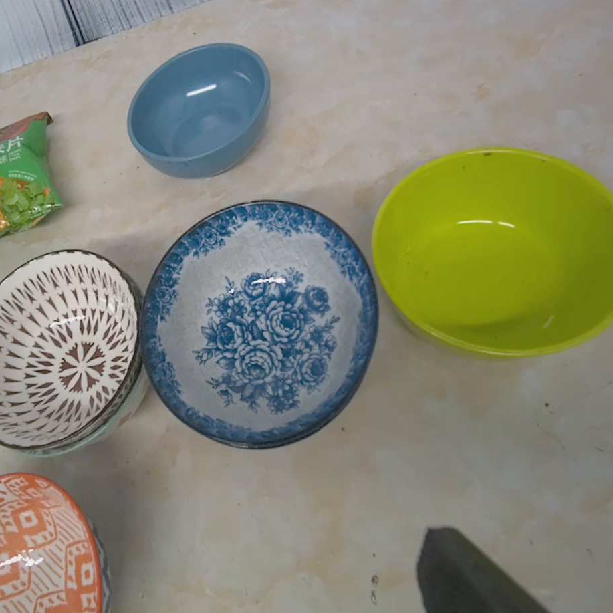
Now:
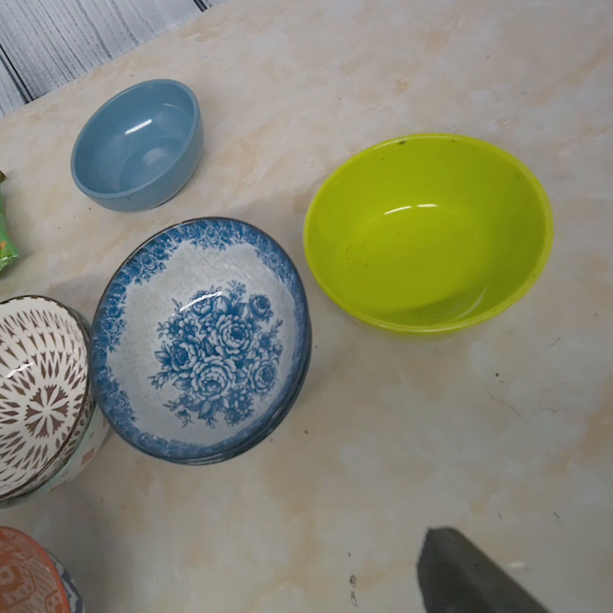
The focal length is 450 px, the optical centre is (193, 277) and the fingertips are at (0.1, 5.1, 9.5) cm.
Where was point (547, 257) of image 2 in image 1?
out of view
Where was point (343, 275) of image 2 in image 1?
[402, 279]
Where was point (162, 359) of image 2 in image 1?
[207, 335]
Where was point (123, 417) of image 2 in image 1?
[170, 389]
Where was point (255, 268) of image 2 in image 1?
[319, 260]
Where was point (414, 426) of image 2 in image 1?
[454, 442]
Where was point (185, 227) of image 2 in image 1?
[254, 207]
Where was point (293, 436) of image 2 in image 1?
[329, 432]
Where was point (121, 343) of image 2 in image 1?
[171, 314]
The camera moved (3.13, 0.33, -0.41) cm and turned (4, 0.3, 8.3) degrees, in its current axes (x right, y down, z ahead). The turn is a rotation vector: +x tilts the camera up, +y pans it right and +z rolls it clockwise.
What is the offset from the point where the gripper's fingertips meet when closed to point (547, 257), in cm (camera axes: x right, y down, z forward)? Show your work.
In image 1: out of view, so can't triangulate
Estimated depth: about 19.7 cm
Right of the camera = (x - centre x) * depth / focal length = (547 - 193) * 19.7 / 450 = 15.5 cm
Down from the camera = (y - centre y) * depth / focal length = (257 - 277) * 19.7 / 450 = -0.9 cm
From the fingertips = (right, down, depth) - fingertips = (15.5, -0.9, 19.7) - (0.1, 5.1, 9.5) = (15.4, -6.0, 10.2) cm
Between the fingers? no
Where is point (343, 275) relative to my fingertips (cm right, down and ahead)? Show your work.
In image 1: (402, 279)
Lens distortion: small
Without the rotation = (402, 279) rotated by (-4, -0.3, -8.3) degrees = (400, 280)
Shift in x = 400 - 343 = 57 px
Pixels from centre = 400 - 193 = 207 px
Depth = (focal length * move right - pixels from centre * move ahead) / shift = (450 * 3.13 - 207 * (-0.41)) / 57 = (1408.5 - (-84.87)) / 57 = 1493.37 / 57 = 26.2 cm
Right of the camera = (x - centre x) * depth / focal length = (343 - 193) * 26.2 / 450 = 8.7 cm
Down from the camera = (y - centre y) * depth / focal length = (275 - 277) * 26.2 / 450 = -0.1 cm
From the fingertips = (right, down, depth) - fingertips = (8.7, -0.1, 26.2) - (0.1, 5.1, 9.5) = (8.6, -5.2, 16.7) cm
Between the fingers? no
